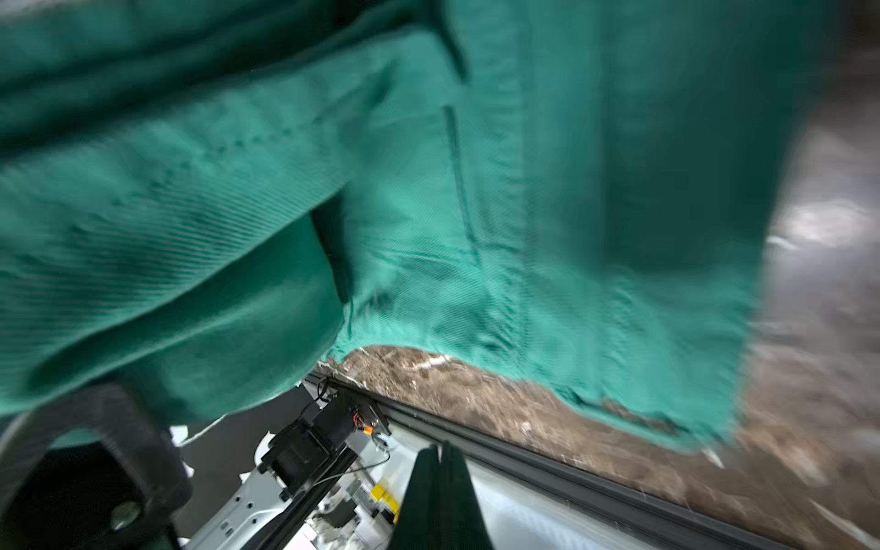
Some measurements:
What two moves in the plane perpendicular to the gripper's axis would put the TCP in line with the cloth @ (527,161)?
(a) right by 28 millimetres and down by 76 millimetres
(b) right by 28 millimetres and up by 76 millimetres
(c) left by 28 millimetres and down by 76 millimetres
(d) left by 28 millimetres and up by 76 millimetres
(b)
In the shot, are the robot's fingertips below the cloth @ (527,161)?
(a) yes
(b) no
(a)
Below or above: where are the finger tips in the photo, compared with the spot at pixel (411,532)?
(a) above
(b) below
(a)
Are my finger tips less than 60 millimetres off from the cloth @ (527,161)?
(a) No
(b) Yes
(a)
